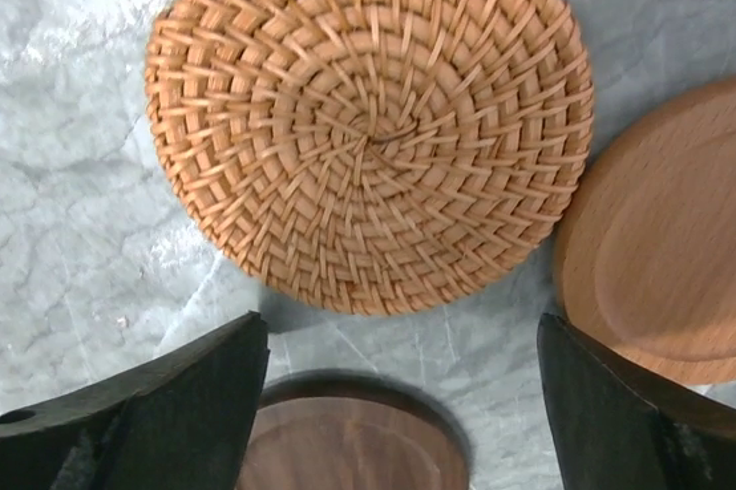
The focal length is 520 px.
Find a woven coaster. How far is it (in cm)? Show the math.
Location: (371, 112)
Opposite edges: (153, 128), (590, 128)
Size in pixels = 590 - 153 = 437 px
Actual size ≈ 9.8 cm
Distance = focal length * actual size / size in pixels = 520 * 9.8 / 437 = 11.7 cm
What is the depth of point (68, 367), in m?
0.160
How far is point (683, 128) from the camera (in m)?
0.116
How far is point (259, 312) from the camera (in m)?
0.142
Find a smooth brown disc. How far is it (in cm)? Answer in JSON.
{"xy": [695, 255], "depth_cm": 13.4}
